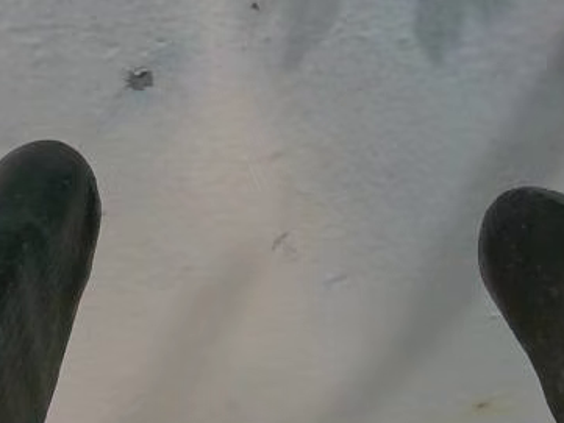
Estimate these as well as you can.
The camera is separated from the spot at (530, 155) by 24 cm.
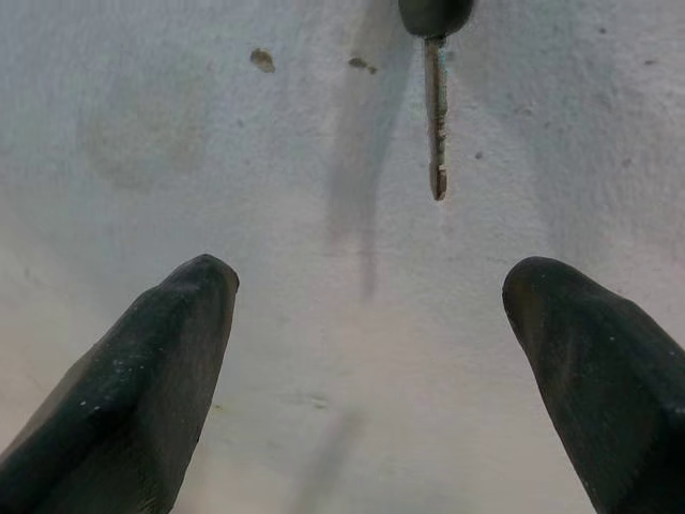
The camera is separated from the spot at (458, 42) by 12 cm.
